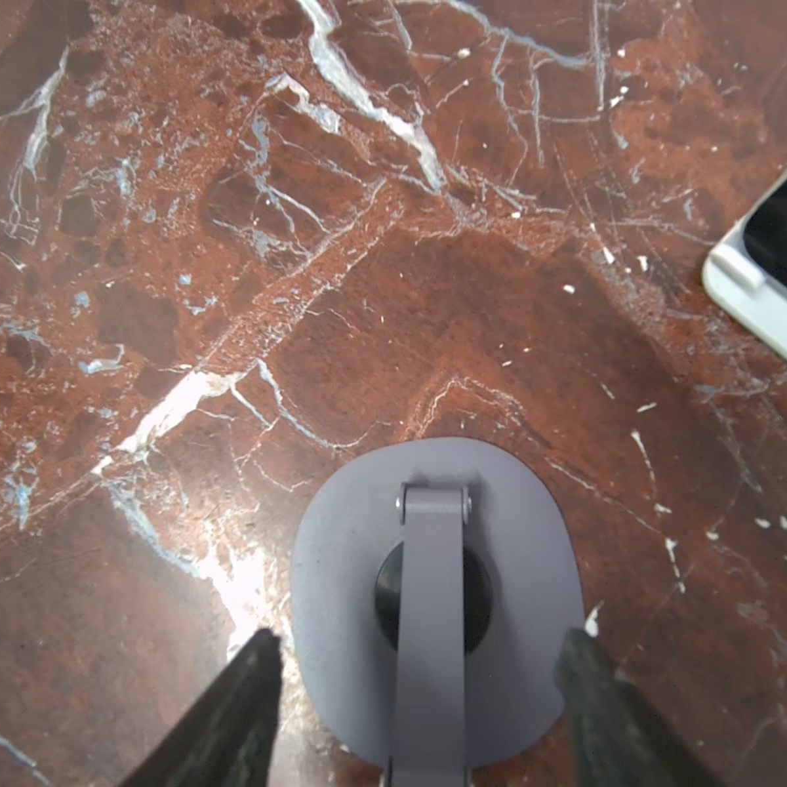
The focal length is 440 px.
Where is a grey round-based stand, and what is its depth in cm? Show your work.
Pixel: (437, 496)
Endpoints: (295, 646), (577, 574)
Apparent size = sqrt((577 - 295)^2 + (646 - 574)^2) = 291 px
Real size: about 8.2 cm
Distance = focal length * real size / apparent size = 440 * 8.2 / 291 = 12.4 cm
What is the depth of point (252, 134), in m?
0.169
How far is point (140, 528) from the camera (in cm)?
13.9
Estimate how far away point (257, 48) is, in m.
0.178
